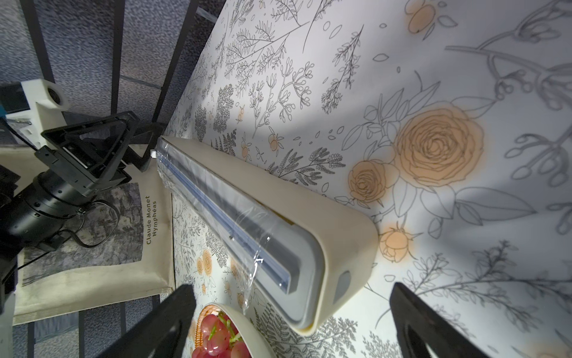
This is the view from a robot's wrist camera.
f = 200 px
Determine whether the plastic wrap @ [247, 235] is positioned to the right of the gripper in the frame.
No.
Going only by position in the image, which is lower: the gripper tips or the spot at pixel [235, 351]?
The spot at pixel [235, 351].
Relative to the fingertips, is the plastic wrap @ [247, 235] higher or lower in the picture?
Higher.
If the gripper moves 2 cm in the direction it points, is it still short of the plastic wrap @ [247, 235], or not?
Yes.
